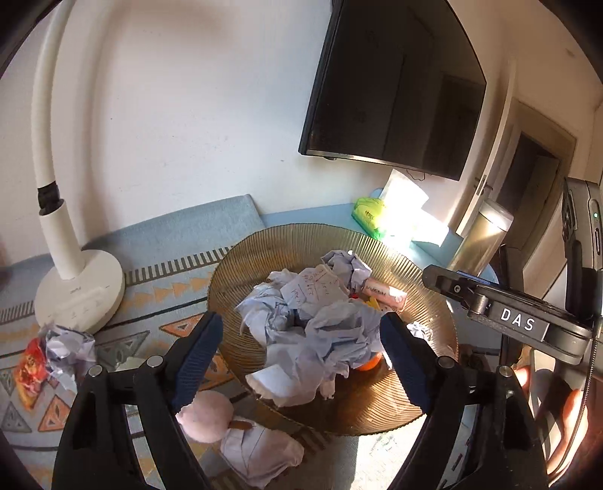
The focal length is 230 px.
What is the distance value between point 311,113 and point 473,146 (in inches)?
55.41

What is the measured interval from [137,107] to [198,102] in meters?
0.091

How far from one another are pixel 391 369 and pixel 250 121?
403 millimetres

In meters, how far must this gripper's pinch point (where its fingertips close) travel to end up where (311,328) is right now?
0.041

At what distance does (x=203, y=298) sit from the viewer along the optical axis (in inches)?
10.40

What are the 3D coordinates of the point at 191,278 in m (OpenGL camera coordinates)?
(-0.143, -0.036, -0.284)

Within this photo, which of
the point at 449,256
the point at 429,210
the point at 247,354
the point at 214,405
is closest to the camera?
the point at 214,405

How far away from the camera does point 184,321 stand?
0.231 metres

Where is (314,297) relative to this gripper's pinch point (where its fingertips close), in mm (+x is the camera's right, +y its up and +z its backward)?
(14, -4, -65)

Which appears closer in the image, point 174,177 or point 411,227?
point 174,177

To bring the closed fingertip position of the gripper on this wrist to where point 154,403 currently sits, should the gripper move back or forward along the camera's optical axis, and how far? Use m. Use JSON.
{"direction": "back", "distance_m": 0.082}

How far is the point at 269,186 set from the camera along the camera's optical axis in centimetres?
43.0

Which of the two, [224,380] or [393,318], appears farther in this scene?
[224,380]

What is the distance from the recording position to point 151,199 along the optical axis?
30.2 cm

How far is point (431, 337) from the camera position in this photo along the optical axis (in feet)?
0.730

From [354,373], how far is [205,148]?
0.365 metres

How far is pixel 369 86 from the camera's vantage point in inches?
11.47

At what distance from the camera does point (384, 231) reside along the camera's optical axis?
44.2cm

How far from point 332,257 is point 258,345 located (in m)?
0.142

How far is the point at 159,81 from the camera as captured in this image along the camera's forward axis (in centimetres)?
20.3

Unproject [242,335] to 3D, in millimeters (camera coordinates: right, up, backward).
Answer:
(-52, -77, -200)

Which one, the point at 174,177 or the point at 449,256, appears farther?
the point at 449,256

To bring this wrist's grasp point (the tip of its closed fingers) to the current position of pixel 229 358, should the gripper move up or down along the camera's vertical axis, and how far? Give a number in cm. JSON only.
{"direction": "down", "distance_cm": 4.6}

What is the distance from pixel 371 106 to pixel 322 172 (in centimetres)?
19.3

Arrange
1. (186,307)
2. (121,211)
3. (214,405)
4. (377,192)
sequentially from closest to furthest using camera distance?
(214,405) → (186,307) → (121,211) → (377,192)

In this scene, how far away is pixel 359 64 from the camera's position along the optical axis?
0.255m

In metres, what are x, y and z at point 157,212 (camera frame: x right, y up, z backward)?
(-0.228, 0.063, -0.320)
